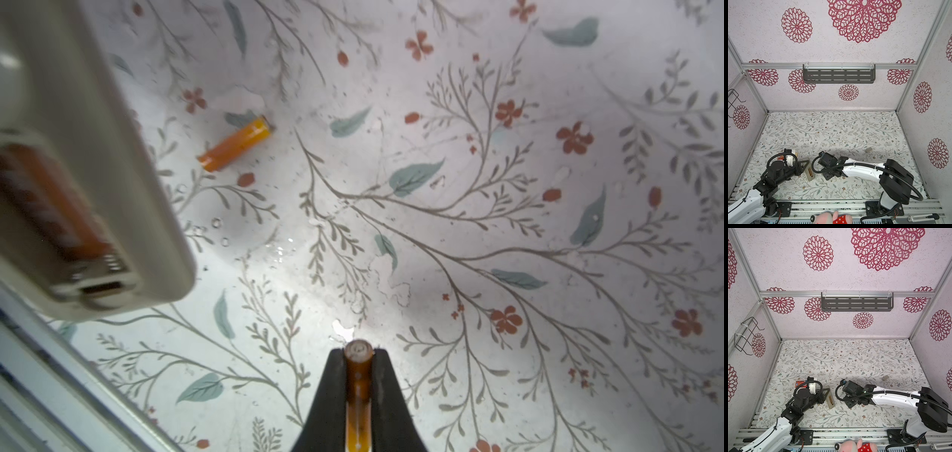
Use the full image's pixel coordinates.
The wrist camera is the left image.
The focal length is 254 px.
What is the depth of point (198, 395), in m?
0.156
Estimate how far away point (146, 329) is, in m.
0.158
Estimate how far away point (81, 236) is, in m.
0.084
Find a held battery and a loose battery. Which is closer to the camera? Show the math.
Held battery: at (357, 387), depth ~ 8.5 cm
Loose battery: at (236, 144), depth ~ 13.9 cm
Compare the depths: 8.5 < 13.9
Closer: held battery
